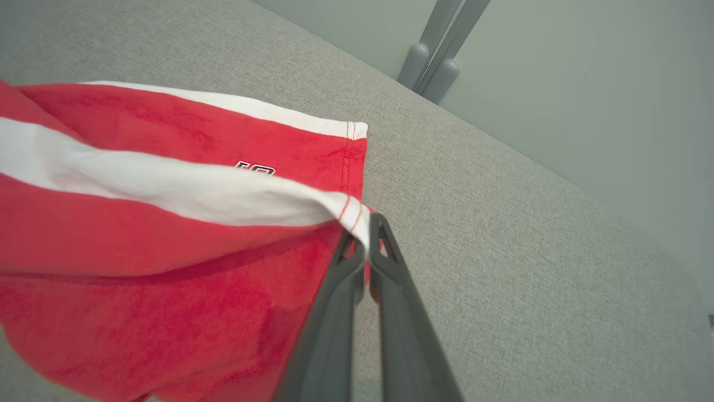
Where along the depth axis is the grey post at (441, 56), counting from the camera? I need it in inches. 20.8
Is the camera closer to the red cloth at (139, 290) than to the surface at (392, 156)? yes
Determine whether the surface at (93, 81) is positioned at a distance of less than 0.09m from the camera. no
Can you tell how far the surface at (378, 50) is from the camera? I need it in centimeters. 57.3
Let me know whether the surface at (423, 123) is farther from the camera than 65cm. no
